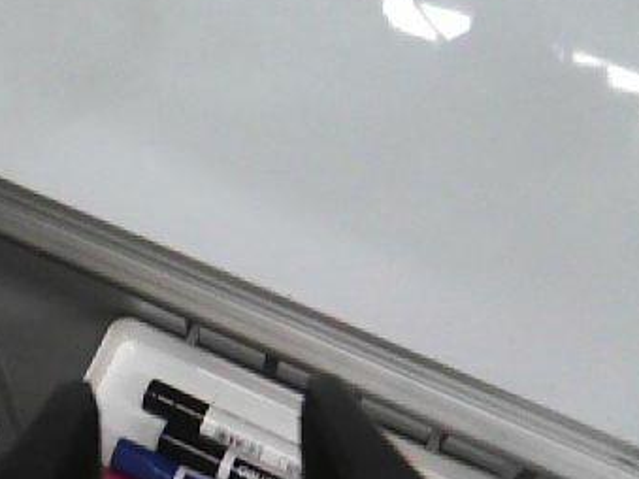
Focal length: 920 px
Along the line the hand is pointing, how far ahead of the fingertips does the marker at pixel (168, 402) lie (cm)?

approximately 28 cm

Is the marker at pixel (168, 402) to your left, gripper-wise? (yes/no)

yes

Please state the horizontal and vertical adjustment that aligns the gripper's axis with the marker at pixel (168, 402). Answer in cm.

2 cm left; 18 cm down

